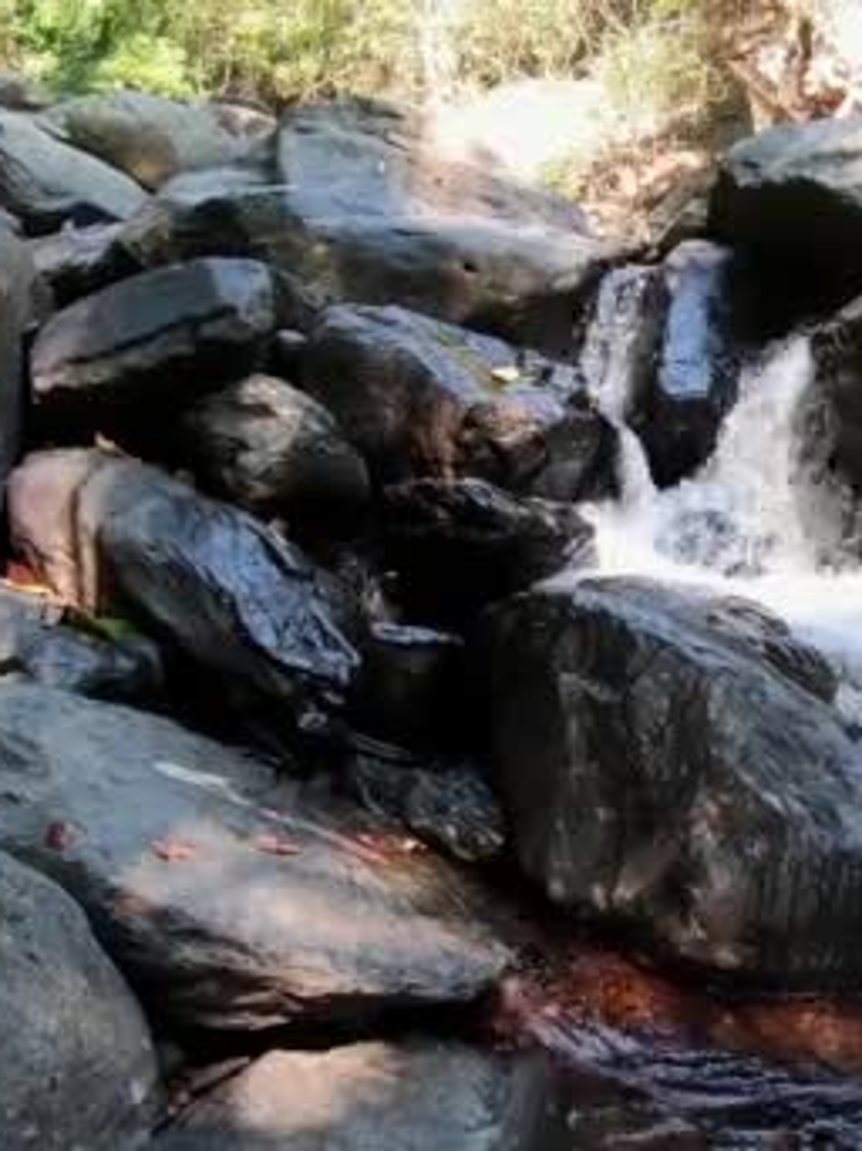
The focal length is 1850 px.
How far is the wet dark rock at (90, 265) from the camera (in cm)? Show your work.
Opposite edges: (41, 282), (128, 249)
Real size ~ 33.2 cm
Apparent size = sqrt((128 - 41)**2 + (282 - 249)**2) = 93 px
Depth = focal length * real size / apparent size = 1850 * 33.2 / 93 = 660.4 cm
